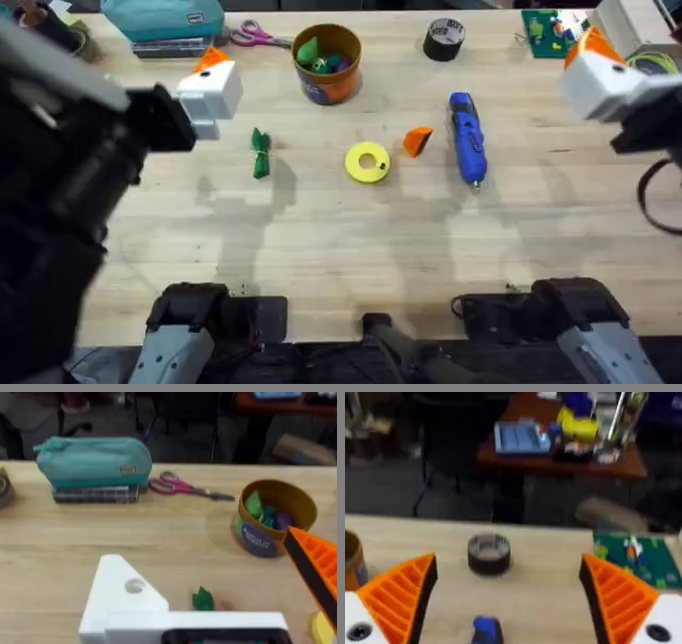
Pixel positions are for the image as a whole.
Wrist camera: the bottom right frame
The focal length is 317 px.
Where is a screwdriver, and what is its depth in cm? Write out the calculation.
Location: (483, 639)
Edges: (472, 639), (502, 639)
Size in the image = 502 - 472 = 30 px
True size ≈ 4.7 cm
Distance = focal length · true size / size in the image = 317 · 4.7 / 30 = 49.7 cm
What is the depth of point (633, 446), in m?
1.457
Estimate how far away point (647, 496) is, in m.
2.491
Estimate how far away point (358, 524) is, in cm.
74.0
